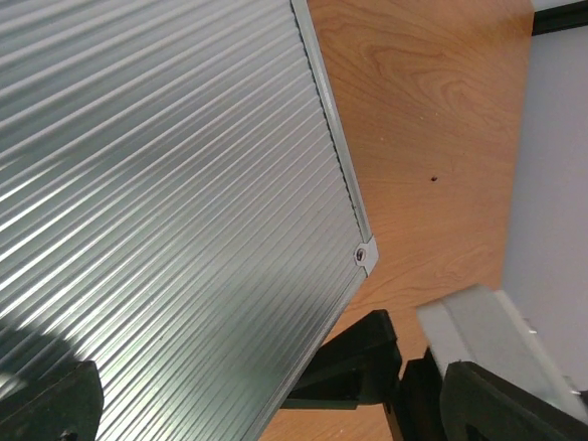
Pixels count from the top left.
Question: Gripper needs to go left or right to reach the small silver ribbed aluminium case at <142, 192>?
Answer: Left

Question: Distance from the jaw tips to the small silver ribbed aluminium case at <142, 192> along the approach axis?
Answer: 0.033 m

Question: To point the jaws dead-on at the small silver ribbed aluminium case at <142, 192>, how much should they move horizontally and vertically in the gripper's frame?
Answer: 0.036 m to the left, 0.038 m up

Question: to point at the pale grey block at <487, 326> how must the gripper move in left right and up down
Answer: 0.063 m to the right, 0.002 m up

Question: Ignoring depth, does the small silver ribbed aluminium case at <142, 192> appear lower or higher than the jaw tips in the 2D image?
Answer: Higher

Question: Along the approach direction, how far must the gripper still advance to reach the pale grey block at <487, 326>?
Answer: 0.020 m

